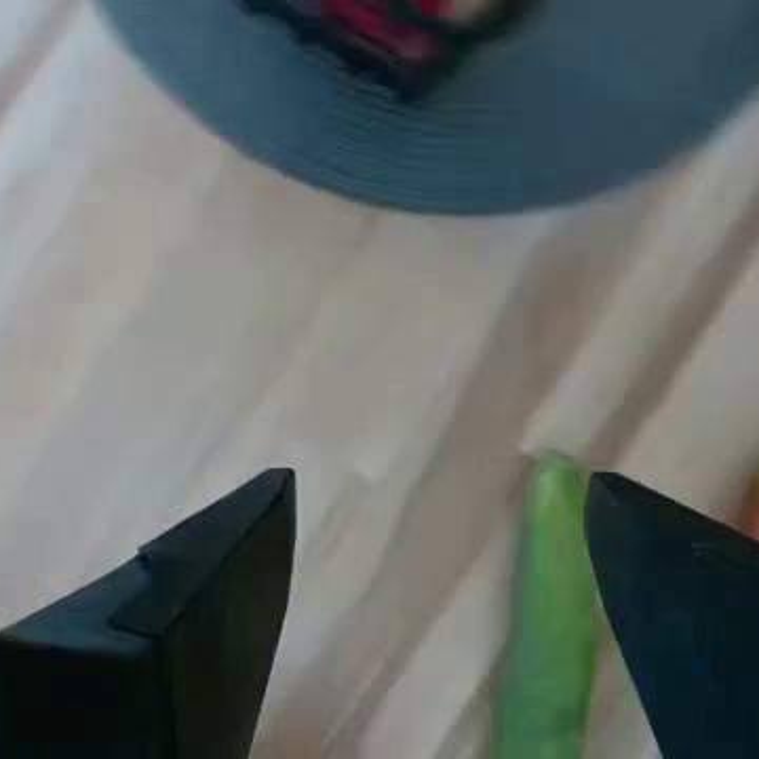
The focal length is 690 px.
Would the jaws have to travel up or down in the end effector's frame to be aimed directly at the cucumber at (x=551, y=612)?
Down

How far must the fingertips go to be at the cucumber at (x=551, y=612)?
Roughly 19.0 cm

